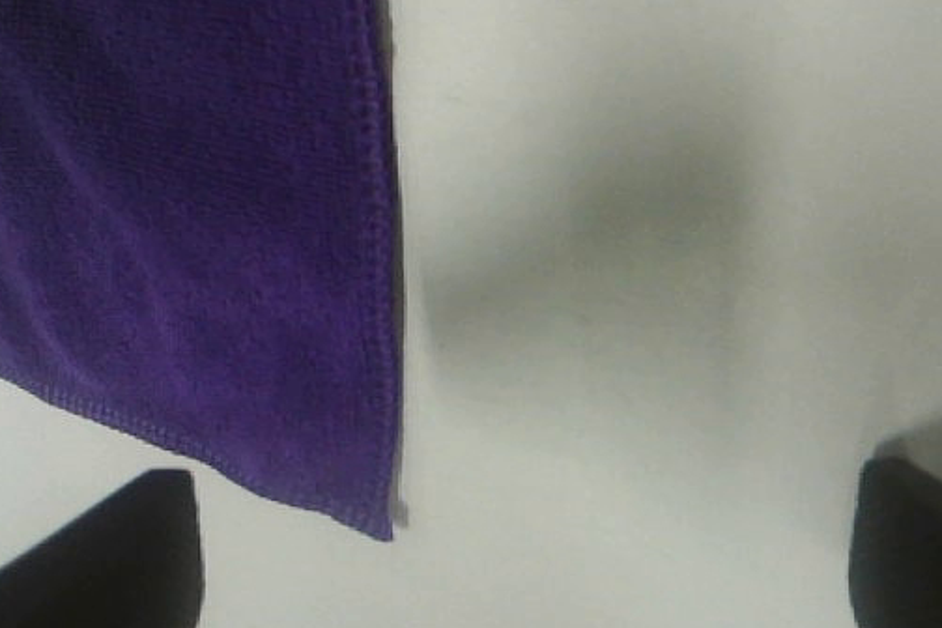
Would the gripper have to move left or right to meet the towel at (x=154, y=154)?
left
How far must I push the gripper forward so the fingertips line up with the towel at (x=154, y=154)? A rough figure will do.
5 cm
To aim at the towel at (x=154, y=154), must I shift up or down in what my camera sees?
up
